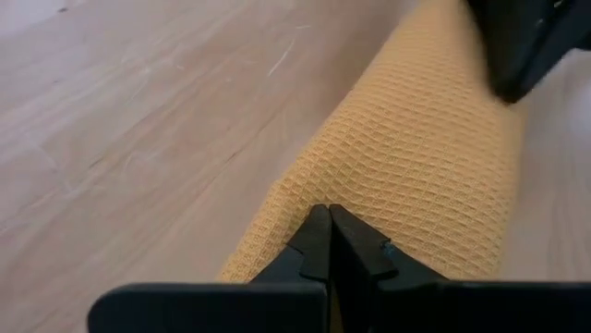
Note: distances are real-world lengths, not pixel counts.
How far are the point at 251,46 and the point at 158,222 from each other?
0.115 metres

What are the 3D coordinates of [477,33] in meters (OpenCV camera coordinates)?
(0.086, -0.065, 0.142)

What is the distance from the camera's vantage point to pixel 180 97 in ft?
0.495

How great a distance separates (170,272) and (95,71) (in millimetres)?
112

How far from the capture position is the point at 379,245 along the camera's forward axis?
0.073 meters

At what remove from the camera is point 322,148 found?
0.120 m

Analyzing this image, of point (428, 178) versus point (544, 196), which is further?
point (544, 196)

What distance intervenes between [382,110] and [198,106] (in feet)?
0.293

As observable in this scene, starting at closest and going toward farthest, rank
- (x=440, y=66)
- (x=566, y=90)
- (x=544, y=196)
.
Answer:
(x=440, y=66)
(x=544, y=196)
(x=566, y=90)

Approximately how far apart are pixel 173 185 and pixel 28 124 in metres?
0.071

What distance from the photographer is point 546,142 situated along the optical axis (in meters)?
0.179

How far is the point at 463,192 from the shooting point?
0.369ft

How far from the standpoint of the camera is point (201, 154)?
0.136 m

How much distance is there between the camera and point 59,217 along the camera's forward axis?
0.113m

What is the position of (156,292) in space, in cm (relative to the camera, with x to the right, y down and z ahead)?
(-1.7, 1.5, 3.6)

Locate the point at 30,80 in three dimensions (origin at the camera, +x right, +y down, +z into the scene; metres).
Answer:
(-0.128, -0.043, 0.142)

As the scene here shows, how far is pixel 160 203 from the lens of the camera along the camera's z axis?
12.2 centimetres

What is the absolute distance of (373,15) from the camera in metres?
0.219

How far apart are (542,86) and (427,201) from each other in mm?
175

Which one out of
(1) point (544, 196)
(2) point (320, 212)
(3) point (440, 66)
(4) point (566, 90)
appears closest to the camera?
(2) point (320, 212)

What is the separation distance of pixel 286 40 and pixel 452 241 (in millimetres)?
147

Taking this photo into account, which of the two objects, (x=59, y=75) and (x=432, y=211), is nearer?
(x=432, y=211)

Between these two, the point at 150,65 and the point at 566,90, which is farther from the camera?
the point at 566,90
